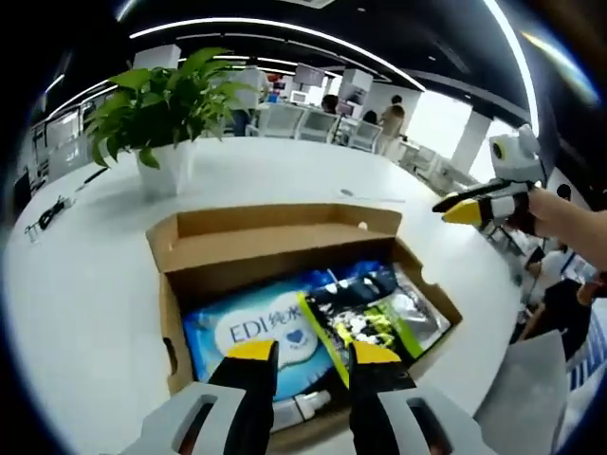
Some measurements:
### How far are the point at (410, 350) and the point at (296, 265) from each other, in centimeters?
15.2 cm

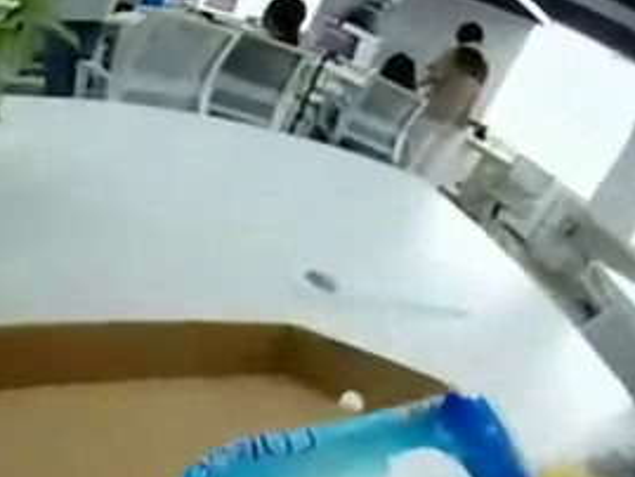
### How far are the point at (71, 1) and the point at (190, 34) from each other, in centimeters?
76.9 cm

